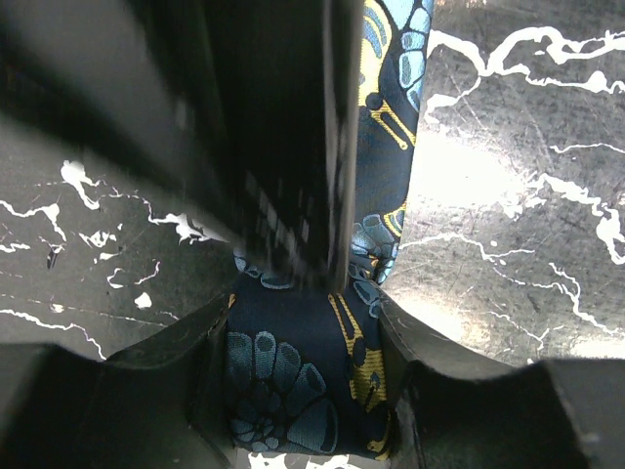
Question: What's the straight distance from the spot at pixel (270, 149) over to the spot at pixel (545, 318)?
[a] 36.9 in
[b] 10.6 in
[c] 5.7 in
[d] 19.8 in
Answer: c

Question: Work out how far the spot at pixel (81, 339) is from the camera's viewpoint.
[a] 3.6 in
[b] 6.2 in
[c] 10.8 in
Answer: b

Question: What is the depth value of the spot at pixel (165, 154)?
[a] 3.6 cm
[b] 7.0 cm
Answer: b

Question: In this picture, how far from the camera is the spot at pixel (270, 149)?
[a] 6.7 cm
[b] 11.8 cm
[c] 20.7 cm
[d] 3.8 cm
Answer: a

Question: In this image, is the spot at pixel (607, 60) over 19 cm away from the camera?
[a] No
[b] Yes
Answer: a

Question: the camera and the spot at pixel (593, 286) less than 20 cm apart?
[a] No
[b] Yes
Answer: b

